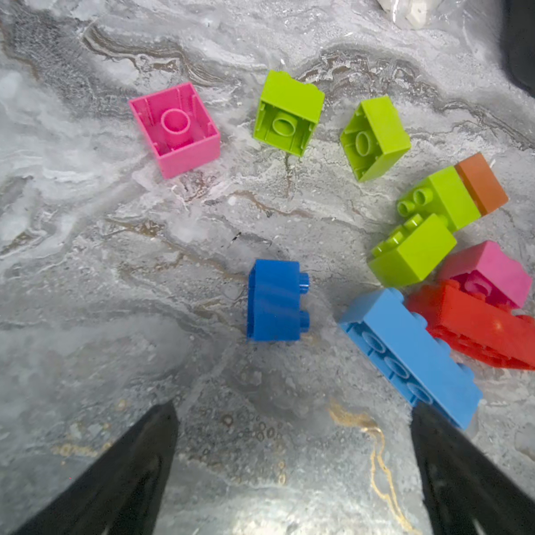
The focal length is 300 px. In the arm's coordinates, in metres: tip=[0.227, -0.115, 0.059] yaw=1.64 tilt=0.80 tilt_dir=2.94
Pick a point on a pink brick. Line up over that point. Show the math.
Pink brick: pixel (174, 130)
Spot straight below the gripper: (263, 398)
Gap right in the picture ≈ -0.052 m
Gap up in the picture ≈ 0.122 m
Picture right, in the arm's axes = (cos(yaw), sin(yaw)) = (cos(1.64), sin(1.64)) = (-0.069, 0.998)
Picture up, in the arm's axes = (-sin(yaw), cos(yaw)) = (-0.998, -0.069)
Move = gap right × picture right + gap up × picture up = -0.052 × (-0.069, 0.998) + 0.122 × (-0.998, -0.069) = (-0.118, -0.060) m
New position = tip + move = (0.227, -0.115) + (-0.118, -0.060) = (0.109, -0.175) m
Length of the move = √((-0.118)² + (-0.060)²) = 0.132 m
Lined up already (within 0.02 m)? 0.132 ≥ 0.02, so no
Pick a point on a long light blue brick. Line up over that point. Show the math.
Long light blue brick: pixel (411, 356)
Spot straight below the gripper: (263, 398)
Gap right in the picture ≈ 0.060 m
Gap up in the picture ≈ 0.018 m
Picture right, in the arm's axes = (cos(yaw), sin(yaw)) = (cos(1.64), sin(1.64)) = (-0.069, 0.998)
Picture up, in the arm's axes = (-sin(yaw), cos(yaw)) = (-0.998, -0.069)
Move = gap right × picture right + gap up × picture up = 0.060 × (-0.069, 0.998) + 0.018 × (-0.998, -0.069) = (-0.022, 0.059) m
New position = tip + move = (0.227, -0.115) + (-0.022, 0.059) = (0.205, -0.056) m
Length of the move = √((-0.022)² + 0.059²) = 0.063 m
Lined up already (within 0.02 m)? 0.063 ≥ 0.02, so no
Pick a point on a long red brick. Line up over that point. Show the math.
Long red brick: pixel (483, 326)
Spot straight below the gripper: (263, 398)
Gap right in the picture ≈ 0.102 m
Gap up in the picture ≈ 0.031 m
Picture right, in the arm's axes = (cos(yaw), sin(yaw)) = (cos(1.64), sin(1.64)) = (-0.069, 0.998)
Picture up, in the arm's axes = (-sin(yaw), cos(yaw)) = (-0.998, -0.069)
Move = gap right × picture right + gap up × picture up = 0.102 × (-0.069, 0.998) + 0.031 × (-0.998, -0.069) = (-0.038, 0.100) m
New position = tip + move = (0.227, -0.115) + (-0.038, 0.100) = (0.189, -0.015) m
Length of the move = √((-0.038)² + 0.100²) = 0.107 m
Lined up already (within 0.02 m)? 0.107 ≥ 0.02, so no
